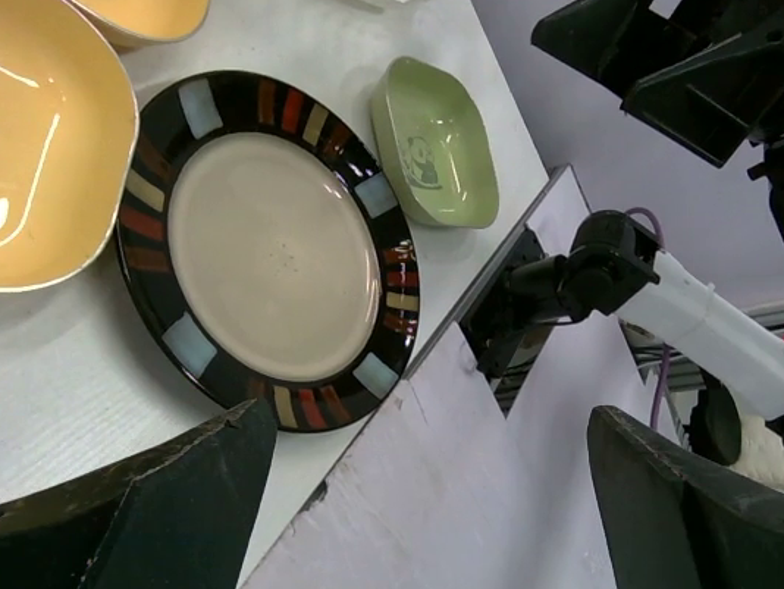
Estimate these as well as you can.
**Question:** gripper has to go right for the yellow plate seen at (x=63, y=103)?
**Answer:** no

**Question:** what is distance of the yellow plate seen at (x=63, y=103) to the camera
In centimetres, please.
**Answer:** 27.5

